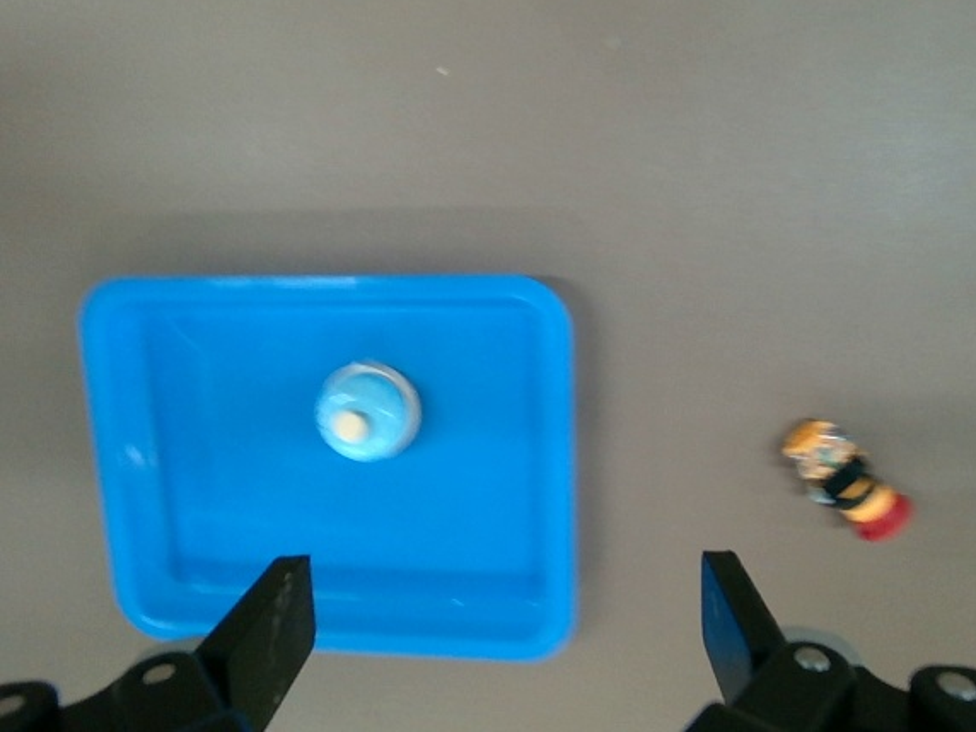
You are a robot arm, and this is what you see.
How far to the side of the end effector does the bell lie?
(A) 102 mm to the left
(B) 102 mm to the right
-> A
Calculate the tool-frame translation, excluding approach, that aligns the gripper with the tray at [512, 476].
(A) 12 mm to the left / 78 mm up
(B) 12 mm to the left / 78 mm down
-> B
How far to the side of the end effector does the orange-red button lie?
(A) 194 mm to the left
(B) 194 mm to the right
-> B
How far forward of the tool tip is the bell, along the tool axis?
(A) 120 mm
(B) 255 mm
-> B
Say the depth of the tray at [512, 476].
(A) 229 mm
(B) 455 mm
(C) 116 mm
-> B
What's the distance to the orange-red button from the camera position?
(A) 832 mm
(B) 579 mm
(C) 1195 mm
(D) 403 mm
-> D
